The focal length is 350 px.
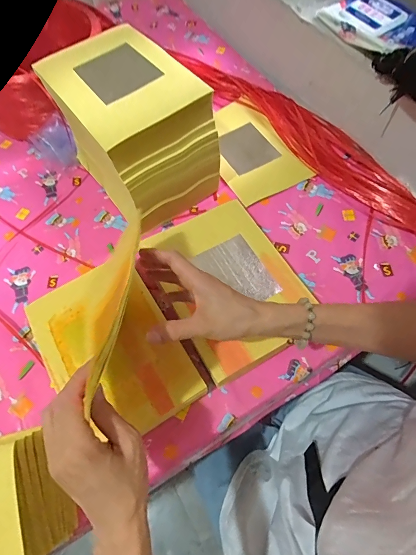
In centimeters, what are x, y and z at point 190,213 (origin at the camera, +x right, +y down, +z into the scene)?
(-2.9, -10.6, 57.3)

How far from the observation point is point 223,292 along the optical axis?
35.0cm

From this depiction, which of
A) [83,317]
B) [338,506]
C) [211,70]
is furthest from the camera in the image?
[211,70]

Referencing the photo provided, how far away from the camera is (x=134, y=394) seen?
1.375ft

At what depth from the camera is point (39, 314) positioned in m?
0.465

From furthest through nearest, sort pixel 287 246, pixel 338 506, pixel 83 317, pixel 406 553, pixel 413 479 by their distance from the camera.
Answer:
pixel 287 246 → pixel 83 317 → pixel 338 506 → pixel 413 479 → pixel 406 553

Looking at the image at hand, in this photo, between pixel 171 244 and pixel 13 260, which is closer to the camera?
pixel 171 244

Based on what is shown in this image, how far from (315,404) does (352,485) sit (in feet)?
0.803

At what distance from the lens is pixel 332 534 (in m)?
0.288

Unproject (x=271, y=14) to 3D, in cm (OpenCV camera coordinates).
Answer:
(12.2, -50.3, 66.1)

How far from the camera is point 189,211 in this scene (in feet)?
1.889

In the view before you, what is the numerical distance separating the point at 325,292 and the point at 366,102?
318 mm

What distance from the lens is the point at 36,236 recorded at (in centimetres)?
56.8

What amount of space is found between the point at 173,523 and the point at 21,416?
789 millimetres

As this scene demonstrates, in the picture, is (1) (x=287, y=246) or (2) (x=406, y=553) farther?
(1) (x=287, y=246)

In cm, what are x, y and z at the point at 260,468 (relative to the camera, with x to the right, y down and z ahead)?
(8.2, 29.6, 53.5)

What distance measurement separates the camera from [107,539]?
27.1 centimetres

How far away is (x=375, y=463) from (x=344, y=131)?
1.720 ft

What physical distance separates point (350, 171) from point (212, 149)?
231mm

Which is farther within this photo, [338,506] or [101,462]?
[338,506]

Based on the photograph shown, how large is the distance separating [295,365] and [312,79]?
521mm

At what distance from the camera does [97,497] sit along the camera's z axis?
0.273 m

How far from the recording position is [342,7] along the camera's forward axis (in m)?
0.549
